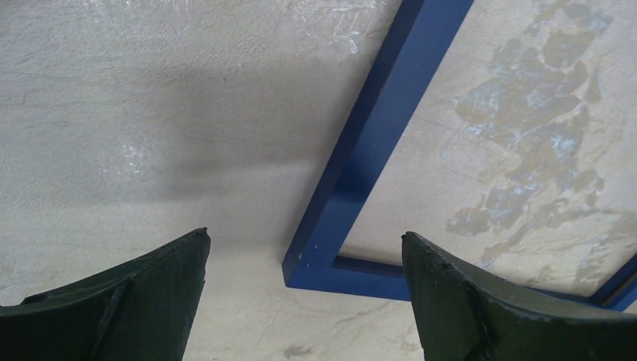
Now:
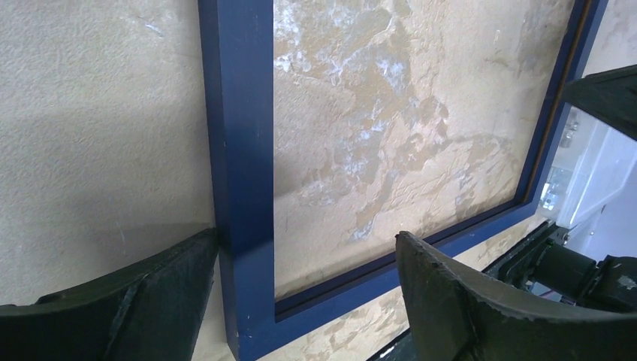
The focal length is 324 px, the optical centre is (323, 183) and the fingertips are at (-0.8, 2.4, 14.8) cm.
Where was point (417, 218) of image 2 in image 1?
[536, 267]
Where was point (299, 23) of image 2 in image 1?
[500, 103]
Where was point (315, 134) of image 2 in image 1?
[479, 182]
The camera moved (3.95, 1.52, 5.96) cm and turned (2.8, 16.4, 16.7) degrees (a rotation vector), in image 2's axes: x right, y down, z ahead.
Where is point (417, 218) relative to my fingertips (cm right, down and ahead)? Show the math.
Match in image 1: (536, 267)
Lens distortion: small, but the shift is too small to rely on once the turn is undone
Depth ≈ 24.9 cm
Right of the camera = (x − centre x) × depth ÷ focal length = (417 − 323) × 24.9 ÷ 324 = 7.2 cm
Down from the camera = (y − centre y) × depth ÷ focal length = (218 − 183) × 24.9 ÷ 324 = 2.7 cm
From the fingertips = (right, down, depth) − fingertips = (7.2, 2.7, 24.9) − (-0.8, 2.4, 14.8) = (8.0, 0.3, 10.1) cm
Would closing now pinch that exact spot? no
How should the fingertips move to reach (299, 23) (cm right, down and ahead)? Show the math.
Match in image 1: (500, 103)
Lens distortion: small
Corrected for the turn = (500, 103) rotated by (-2.8, -16.4, -16.7) degrees = (369, 96)
Parallax in y = 96 − 23 = 73 px
Pixels from centre = 96 − 183 = -87 px
Depth = (focal length × move down − pixels from centre × move ahead) ÷ parallax = (324 × 1.52 − (-87) × 5.96) ÷ 73 = (492.48 − (-518.52)) ÷ 73 = 1011 ÷ 73 = 13.8 cm
Right of the camera = (x − centre x) × depth ÷ focal length = (299 − 323) × 13.8 ÷ 324 = -1.0 cm
Down from the camera = (y − centre y) × depth ÷ focal length = (23 − 183) × 13.8 ÷ 324 = -6.8 cm
From the fingertips = (right, down, depth) − fingertips = (-1.0, -6.8, 13.8) − (-0.8, 2.4, 14.8) = (-0.2, -9.2, -1.0) cm
Would closing now pinch that exact spot? no
